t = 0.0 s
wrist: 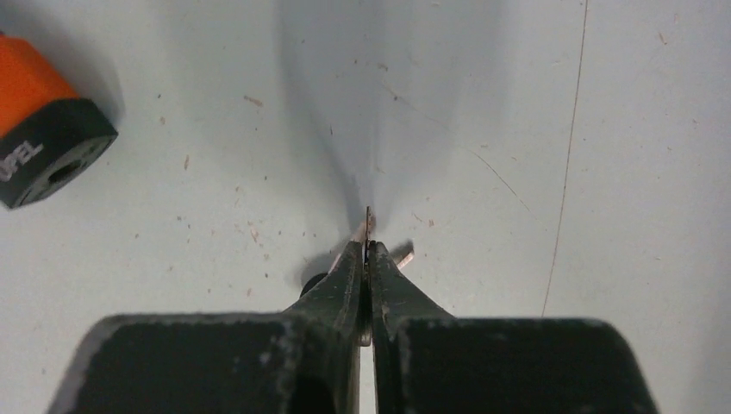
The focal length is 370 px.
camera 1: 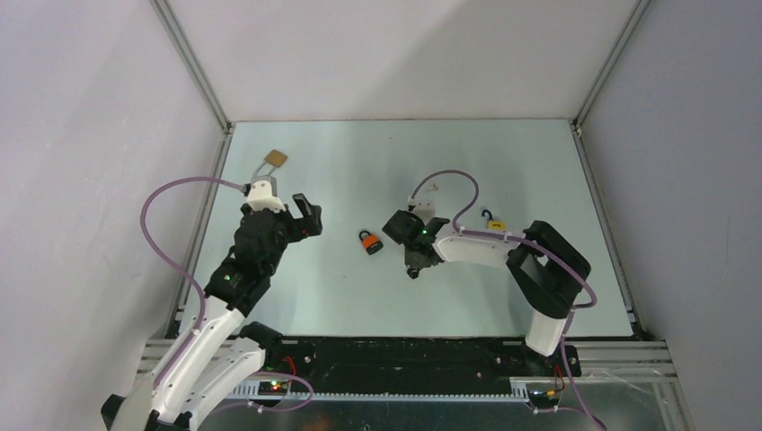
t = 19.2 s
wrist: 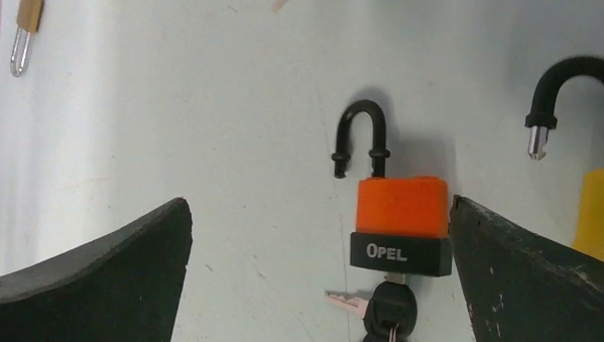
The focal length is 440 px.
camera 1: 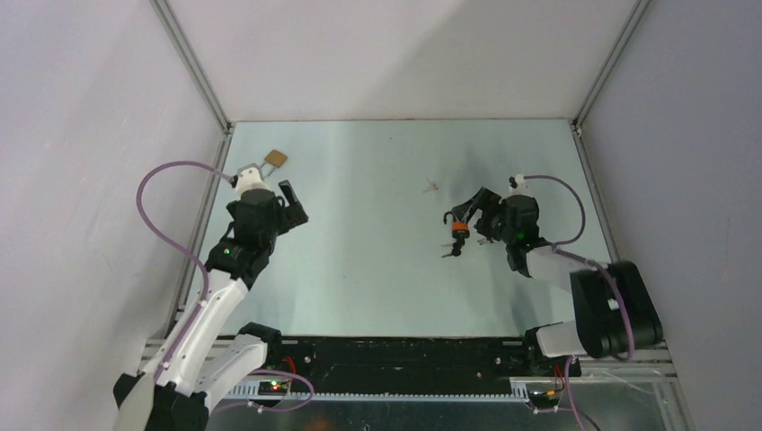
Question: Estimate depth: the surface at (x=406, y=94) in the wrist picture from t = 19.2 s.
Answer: The camera sees the surface at (x=406, y=94) in the wrist picture from t = 19.2 s at a depth of 21.1 centimetres.

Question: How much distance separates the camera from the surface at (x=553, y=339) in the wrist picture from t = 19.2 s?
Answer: The range from the camera to the surface at (x=553, y=339) in the wrist picture from t = 19.2 s is 8.2 centimetres.

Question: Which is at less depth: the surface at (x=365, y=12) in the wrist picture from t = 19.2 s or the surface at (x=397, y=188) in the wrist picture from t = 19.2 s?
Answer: The surface at (x=365, y=12) in the wrist picture from t = 19.2 s and the surface at (x=397, y=188) in the wrist picture from t = 19.2 s differ in depth, and the closer of them is the surface at (x=397, y=188) in the wrist picture from t = 19.2 s.

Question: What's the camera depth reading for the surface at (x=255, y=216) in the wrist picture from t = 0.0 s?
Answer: Seen from the camera, the surface at (x=255, y=216) in the wrist picture from t = 0.0 s lies at a depth of 15.4 centimetres.

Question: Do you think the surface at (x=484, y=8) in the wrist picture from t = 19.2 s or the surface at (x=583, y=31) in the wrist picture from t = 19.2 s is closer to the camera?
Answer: Looking at the surface at (x=484, y=8) in the wrist picture from t = 19.2 s and the surface at (x=583, y=31) in the wrist picture from t = 19.2 s, what sits nearer the lens is the surface at (x=583, y=31) in the wrist picture from t = 19.2 s.

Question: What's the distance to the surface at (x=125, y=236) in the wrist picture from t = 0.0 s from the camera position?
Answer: From the lens, the surface at (x=125, y=236) in the wrist picture from t = 0.0 s is about 15.7 centimetres away.

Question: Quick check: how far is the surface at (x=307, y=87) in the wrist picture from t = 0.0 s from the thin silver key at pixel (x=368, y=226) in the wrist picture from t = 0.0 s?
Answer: distance from the surface at (x=307, y=87) in the wrist picture from t = 0.0 s to the thin silver key at pixel (x=368, y=226) in the wrist picture from t = 0.0 s is roughly 6.0 centimetres

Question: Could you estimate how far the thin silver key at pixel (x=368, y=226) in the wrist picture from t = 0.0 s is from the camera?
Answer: Seen from the camera, the thin silver key at pixel (x=368, y=226) in the wrist picture from t = 0.0 s lies at a depth of 15.5 centimetres.

